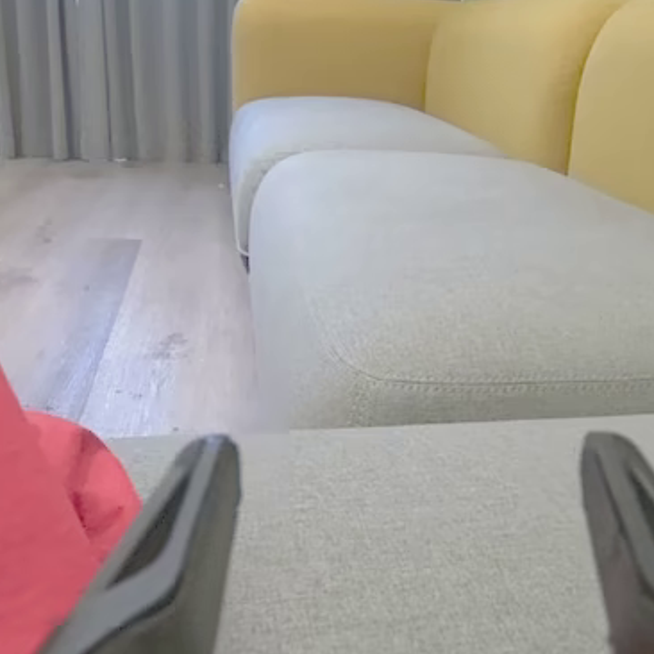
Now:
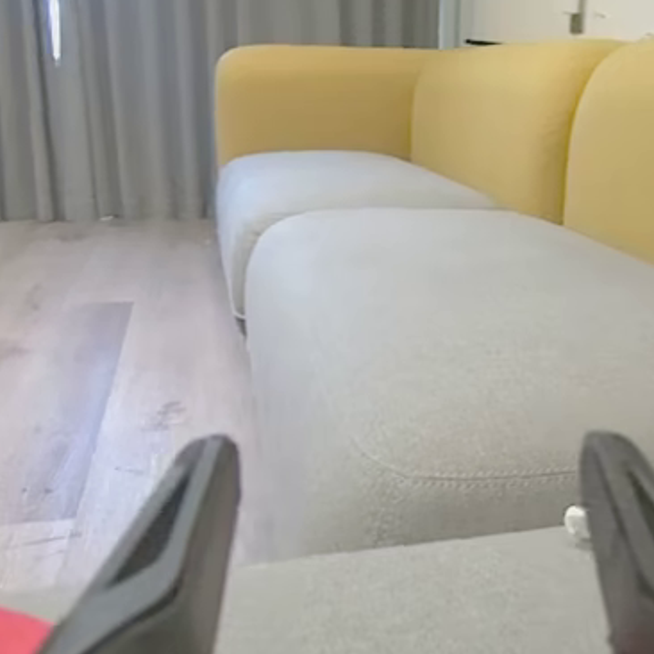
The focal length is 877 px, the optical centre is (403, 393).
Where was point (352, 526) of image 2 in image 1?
[326, 424]
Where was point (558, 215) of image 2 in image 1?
[563, 165]
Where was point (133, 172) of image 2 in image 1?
[149, 114]
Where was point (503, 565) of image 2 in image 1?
[448, 436]
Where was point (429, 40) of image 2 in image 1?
out of view
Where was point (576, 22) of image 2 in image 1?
out of view
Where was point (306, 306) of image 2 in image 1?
[302, 232]
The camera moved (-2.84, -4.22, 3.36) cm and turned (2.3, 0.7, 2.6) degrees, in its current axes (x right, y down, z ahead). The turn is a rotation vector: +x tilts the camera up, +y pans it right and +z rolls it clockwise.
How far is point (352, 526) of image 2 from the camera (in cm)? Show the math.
Match in image 1: (326, 424)
Lens distortion: small
Corrected for the turn = (326, 424) rotated by (-2.3, -0.7, -2.6) degrees = (317, 463)
Parallax in y = 463 − 526 = -63 px
Pixels from centre = 463 − 393 = 70 px
Depth = (focal length × move down − pixels from centre × move ahead) / parallax = (877 × (-4.22) − 70 × 3.36) / (-63) = (-3700.94 − 235.2) / (-63) = -3936.14 / (-63) = 62.5 cm
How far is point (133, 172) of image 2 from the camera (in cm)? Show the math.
Match in image 1: (149, 114)
Lens distortion: small
Corrected for the turn = (149, 114) rotated by (-2.3, -0.7, -2.6) degrees = (129, 163)
Parallax in y = 163 − 172 = -9 px, too small to triangulate
Depth by eye ≈ 342.7 cm
